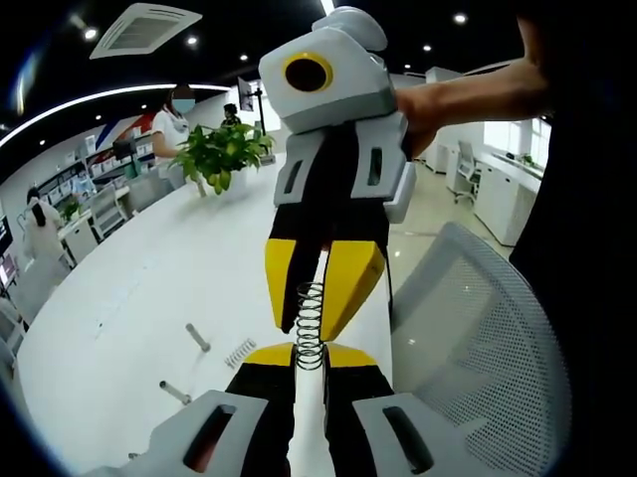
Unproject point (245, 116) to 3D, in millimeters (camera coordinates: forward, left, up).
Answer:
(4642, 1823, 3504)

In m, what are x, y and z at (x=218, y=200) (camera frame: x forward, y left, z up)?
(0.814, 0.402, 0.201)

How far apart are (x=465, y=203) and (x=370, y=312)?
10.600 feet

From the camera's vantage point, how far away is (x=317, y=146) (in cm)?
12.4

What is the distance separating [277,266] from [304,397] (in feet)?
0.643

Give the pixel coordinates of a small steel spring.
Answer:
[310, 328]

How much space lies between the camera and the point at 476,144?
2977mm

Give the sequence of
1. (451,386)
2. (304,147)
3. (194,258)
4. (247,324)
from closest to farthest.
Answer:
(304,147), (451,386), (247,324), (194,258)

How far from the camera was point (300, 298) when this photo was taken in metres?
0.105

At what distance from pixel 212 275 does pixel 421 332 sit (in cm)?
40.5

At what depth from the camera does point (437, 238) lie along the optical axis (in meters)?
0.254

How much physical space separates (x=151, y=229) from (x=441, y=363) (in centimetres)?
96.1

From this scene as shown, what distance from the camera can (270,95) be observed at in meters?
0.105

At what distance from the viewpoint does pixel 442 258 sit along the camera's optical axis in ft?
0.807

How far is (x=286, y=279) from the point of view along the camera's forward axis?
101 millimetres

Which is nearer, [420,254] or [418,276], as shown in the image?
[418,276]

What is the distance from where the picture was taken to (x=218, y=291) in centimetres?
36.8

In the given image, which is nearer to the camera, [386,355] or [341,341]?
[386,355]
